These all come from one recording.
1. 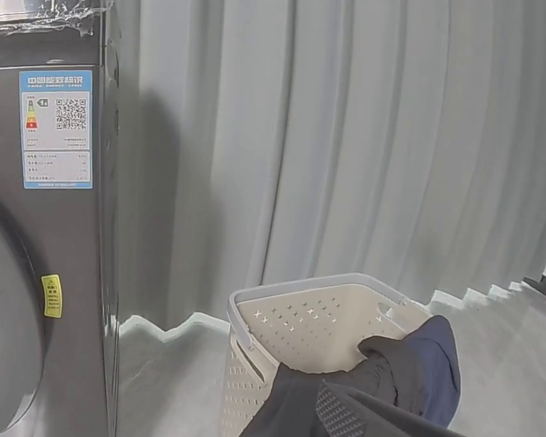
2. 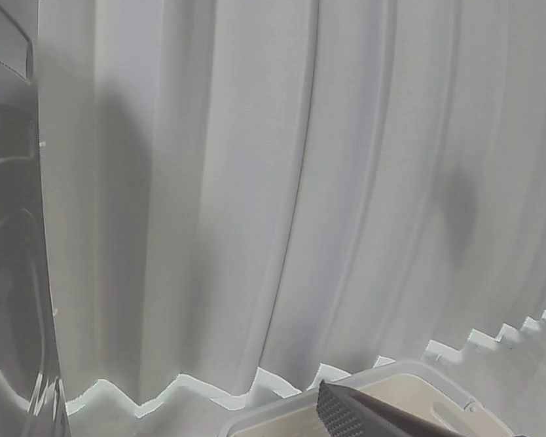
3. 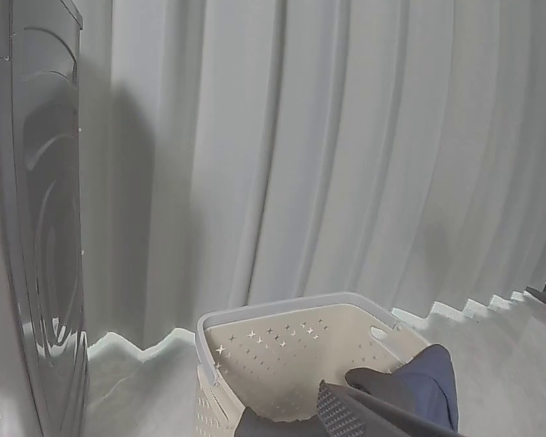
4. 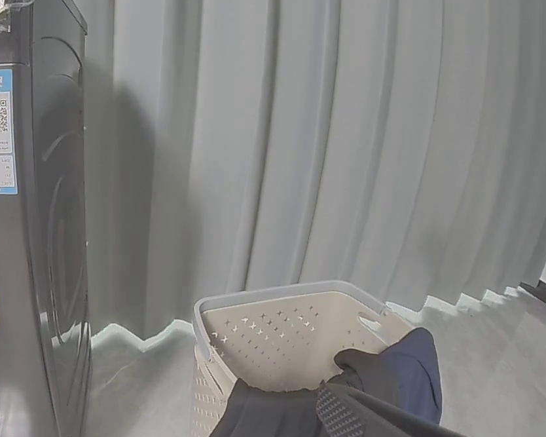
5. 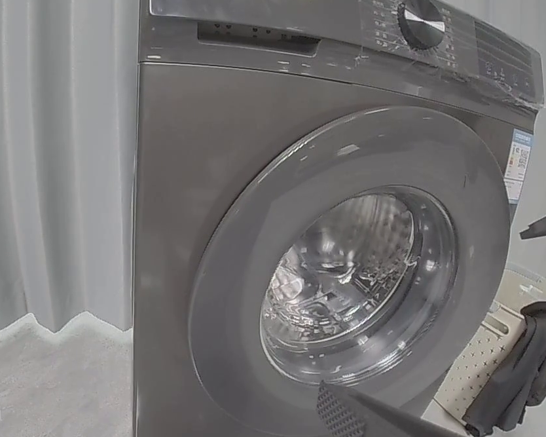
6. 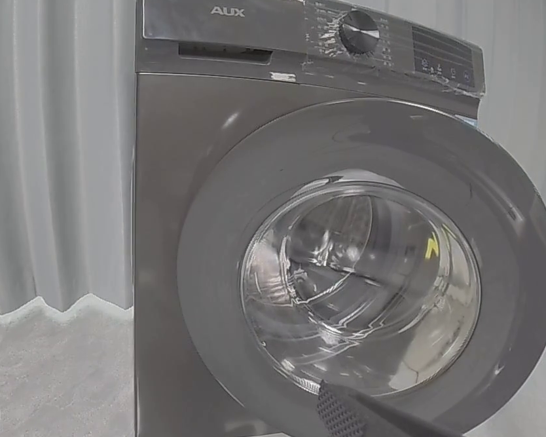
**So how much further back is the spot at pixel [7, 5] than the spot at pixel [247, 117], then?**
~18.6 centimeters

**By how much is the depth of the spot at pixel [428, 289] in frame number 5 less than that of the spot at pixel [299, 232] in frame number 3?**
41.4 centimeters

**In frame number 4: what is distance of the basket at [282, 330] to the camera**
~73.4 centimeters

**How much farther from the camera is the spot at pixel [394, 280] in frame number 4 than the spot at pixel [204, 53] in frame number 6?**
97.4 centimeters

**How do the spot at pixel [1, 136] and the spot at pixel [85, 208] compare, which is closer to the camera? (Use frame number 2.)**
The spot at pixel [1, 136]

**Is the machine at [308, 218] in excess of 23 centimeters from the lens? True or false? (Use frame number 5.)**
True

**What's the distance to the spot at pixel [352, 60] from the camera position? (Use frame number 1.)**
~101.6 centimeters

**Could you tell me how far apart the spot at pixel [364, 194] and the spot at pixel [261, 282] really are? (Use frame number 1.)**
~42.2 centimeters

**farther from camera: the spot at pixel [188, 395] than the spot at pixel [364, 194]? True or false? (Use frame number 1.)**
False

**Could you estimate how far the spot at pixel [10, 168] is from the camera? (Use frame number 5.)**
~68.3 centimeters

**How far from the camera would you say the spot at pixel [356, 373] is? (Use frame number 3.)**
~55.6 centimeters

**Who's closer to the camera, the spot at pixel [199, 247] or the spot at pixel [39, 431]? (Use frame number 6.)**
The spot at pixel [199, 247]

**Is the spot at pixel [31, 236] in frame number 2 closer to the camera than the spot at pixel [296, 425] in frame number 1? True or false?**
True

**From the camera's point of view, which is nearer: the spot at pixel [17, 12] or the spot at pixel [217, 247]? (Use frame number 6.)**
The spot at pixel [217, 247]

